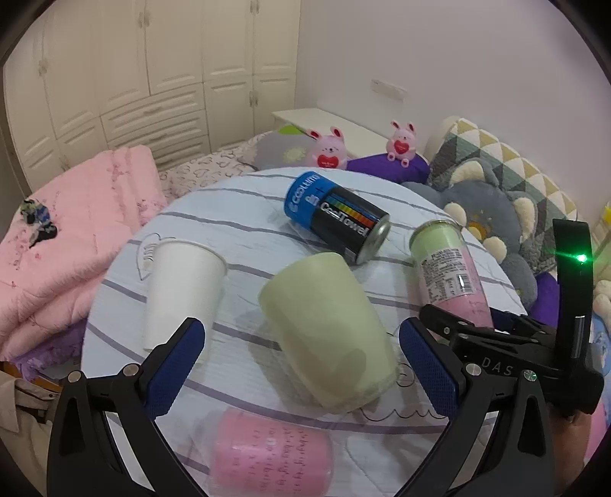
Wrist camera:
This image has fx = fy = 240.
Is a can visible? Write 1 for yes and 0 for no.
1
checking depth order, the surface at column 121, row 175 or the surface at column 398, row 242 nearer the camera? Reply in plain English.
Of the two, the surface at column 121, row 175 and the surface at column 398, row 242, the one nearest the camera is the surface at column 398, row 242.
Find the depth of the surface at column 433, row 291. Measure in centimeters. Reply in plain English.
In this image, the depth of the surface at column 433, row 291 is roughly 18.5 cm.
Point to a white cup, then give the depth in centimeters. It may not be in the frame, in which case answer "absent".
column 180, row 291, 15.7 cm
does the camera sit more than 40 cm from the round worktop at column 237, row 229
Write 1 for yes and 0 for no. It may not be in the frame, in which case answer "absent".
0
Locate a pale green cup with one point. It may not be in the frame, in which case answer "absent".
column 328, row 333
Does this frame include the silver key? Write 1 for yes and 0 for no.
0
